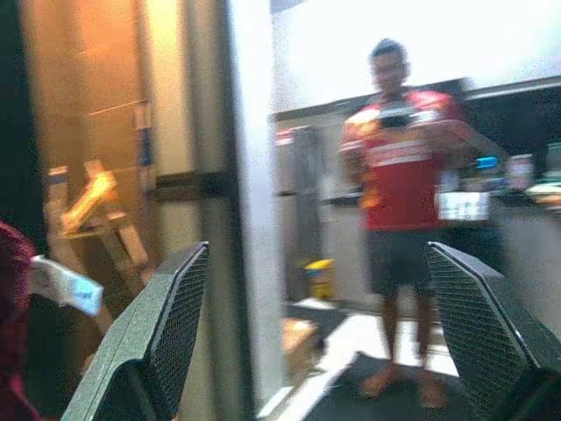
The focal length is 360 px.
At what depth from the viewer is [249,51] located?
1100mm

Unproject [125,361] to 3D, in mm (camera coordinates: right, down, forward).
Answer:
(-29, 29, 66)

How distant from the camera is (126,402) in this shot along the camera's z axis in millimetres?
63

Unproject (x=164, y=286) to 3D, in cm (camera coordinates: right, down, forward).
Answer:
(-2.6, 1.9, 8.0)

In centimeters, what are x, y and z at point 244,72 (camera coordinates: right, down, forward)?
(-11.0, -40.1, 109.2)

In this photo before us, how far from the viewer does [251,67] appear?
3.635ft

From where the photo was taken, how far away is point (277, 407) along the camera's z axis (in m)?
1.191

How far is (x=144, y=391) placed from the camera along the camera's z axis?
2.61 inches

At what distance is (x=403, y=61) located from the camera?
1222mm

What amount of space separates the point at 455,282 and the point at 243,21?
1.148 meters

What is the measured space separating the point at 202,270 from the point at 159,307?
0.079 feet

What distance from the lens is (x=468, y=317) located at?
0.086 meters

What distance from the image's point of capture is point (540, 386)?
0.216ft

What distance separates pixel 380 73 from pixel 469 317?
127.9 centimetres

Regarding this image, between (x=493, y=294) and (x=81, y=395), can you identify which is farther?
(x=493, y=294)

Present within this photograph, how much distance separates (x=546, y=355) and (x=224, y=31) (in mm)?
1118

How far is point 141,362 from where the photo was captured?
67 mm

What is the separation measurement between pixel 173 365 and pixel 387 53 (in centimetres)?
131.0
